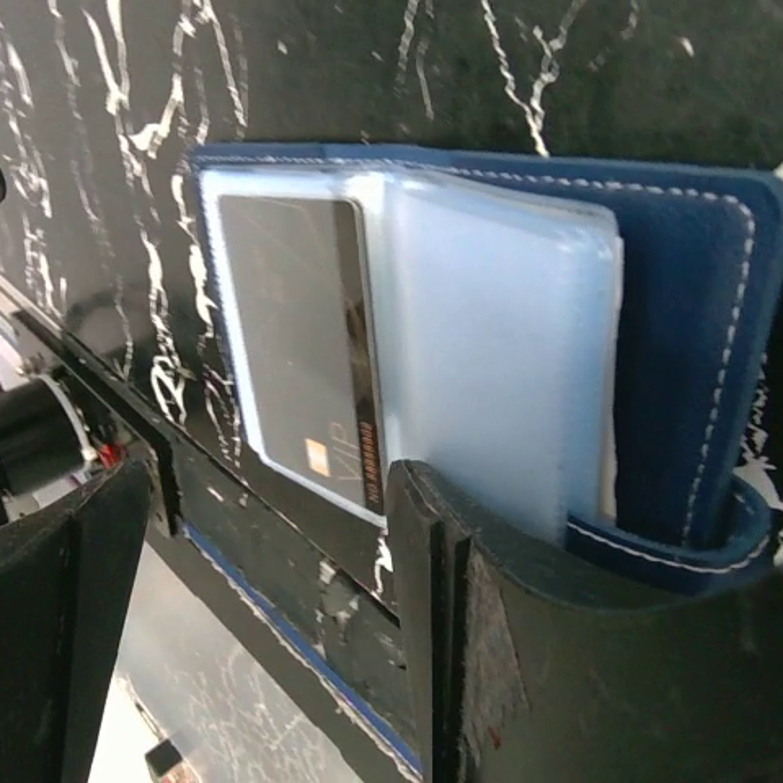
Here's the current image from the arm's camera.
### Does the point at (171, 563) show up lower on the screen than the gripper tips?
Yes.

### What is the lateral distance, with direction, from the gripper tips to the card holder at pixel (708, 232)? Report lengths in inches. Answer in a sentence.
The side-to-side move that centers the gripper on the card holder at pixel (708, 232) is 2.5 in right.

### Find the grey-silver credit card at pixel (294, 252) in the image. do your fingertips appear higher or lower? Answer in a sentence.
The fingertips are lower in the image.

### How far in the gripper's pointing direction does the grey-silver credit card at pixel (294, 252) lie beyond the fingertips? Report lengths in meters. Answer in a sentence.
The fingertips would draw even with the grey-silver credit card at pixel (294, 252) after a forward move of 0.047 m.

